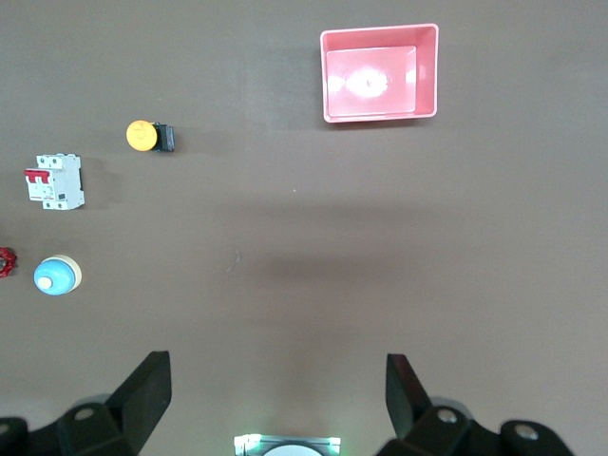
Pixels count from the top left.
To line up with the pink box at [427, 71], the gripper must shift right.
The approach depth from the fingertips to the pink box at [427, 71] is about 34.3 cm.
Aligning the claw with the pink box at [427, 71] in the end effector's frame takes 17.3 cm to the right and 22.9 cm up.
